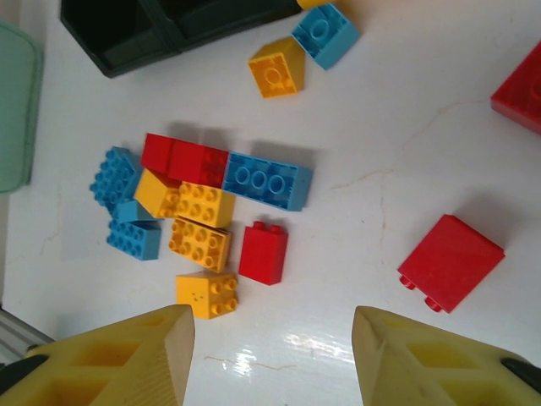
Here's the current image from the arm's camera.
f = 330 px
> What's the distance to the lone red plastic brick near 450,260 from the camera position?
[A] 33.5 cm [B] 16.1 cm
B
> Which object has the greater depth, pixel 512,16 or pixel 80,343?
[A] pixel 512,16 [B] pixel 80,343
A
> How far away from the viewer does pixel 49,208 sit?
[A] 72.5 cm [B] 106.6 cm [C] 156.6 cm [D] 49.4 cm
D
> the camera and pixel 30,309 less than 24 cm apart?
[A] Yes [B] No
B
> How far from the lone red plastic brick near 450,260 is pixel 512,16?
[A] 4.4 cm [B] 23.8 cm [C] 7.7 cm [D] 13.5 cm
D
